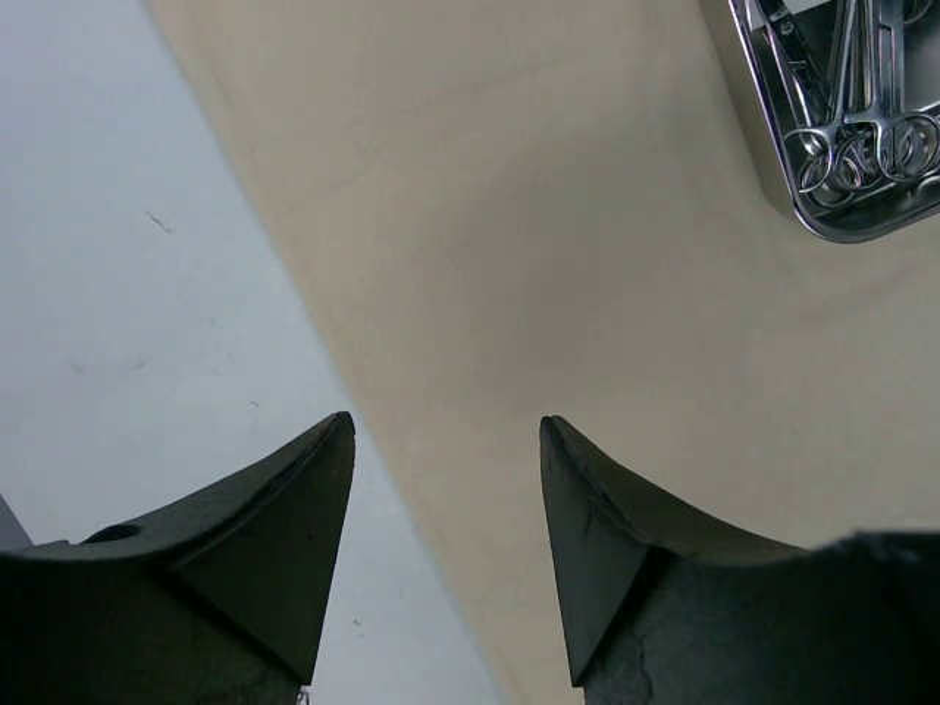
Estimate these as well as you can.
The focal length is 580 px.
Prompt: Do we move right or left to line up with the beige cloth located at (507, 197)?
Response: With respect to the fingers, the beige cloth located at (507, 197) is located on the right.

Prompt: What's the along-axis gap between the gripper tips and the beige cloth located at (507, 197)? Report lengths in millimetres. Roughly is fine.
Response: Looking down the gripper's axis, the fingertips are behind the beige cloth located at (507, 197) by 168 millimeters.

